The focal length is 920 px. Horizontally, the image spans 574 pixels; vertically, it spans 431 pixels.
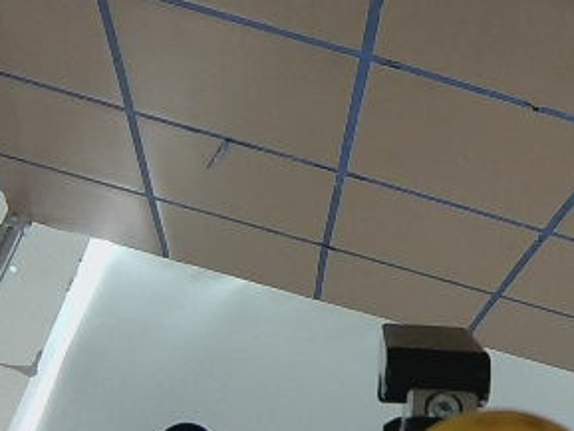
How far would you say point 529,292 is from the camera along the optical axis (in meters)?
1.189

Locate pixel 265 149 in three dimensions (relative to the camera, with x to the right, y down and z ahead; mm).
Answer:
(-23, -72, 1028)

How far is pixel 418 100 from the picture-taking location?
839mm

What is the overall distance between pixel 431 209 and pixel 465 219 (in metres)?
0.041

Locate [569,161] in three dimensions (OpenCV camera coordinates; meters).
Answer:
(0.269, -0.051, 0.859)

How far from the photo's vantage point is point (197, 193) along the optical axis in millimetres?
1200

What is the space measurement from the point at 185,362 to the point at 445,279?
4.594 feet

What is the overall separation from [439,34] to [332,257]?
576mm

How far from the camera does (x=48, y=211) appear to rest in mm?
1431

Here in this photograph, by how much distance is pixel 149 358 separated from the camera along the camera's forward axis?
252.5cm

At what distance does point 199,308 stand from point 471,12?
1.921 metres

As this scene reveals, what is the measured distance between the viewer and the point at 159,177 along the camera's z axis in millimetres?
1186

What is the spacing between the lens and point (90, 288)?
8.462 ft

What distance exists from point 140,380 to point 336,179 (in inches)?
63.07

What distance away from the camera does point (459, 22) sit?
0.714 m

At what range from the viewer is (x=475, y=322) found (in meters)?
1.355

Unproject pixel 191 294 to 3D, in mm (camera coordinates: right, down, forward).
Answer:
(-250, 211, 2551)

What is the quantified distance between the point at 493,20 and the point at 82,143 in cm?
61.8
